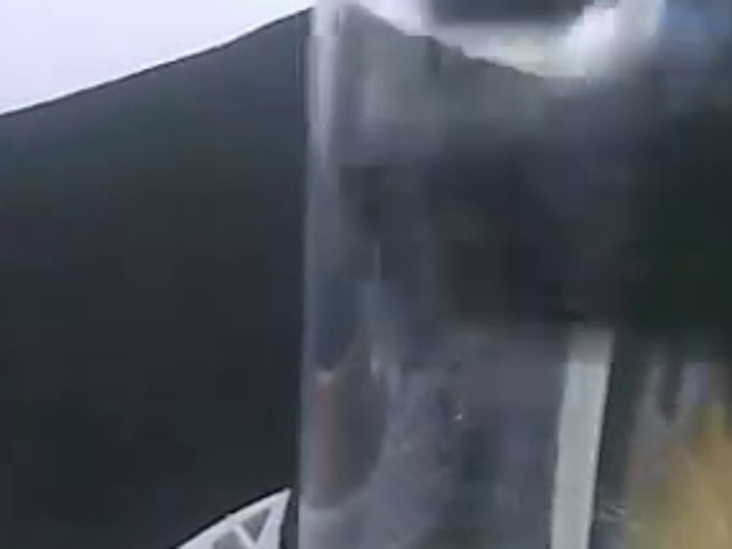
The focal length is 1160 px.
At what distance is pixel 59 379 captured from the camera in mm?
427

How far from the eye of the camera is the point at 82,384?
423 millimetres

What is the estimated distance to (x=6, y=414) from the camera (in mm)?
407

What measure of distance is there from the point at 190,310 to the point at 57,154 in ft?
0.53

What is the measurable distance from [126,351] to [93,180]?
0.500ft

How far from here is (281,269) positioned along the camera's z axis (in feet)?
1.65

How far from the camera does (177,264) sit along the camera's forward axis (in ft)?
1.65

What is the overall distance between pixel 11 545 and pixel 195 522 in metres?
0.05

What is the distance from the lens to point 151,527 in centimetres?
35.1

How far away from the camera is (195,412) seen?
406 millimetres

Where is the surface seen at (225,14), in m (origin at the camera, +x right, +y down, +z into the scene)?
(-0.098, -0.182, 0.822)

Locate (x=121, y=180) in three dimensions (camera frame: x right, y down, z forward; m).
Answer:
(-0.119, -0.046, 0.571)

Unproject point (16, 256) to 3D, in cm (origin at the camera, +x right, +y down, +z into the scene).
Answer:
(-14.8, -0.7, 50.2)

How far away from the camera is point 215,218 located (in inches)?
21.32

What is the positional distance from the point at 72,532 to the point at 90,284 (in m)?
0.15

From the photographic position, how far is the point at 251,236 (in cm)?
52.8
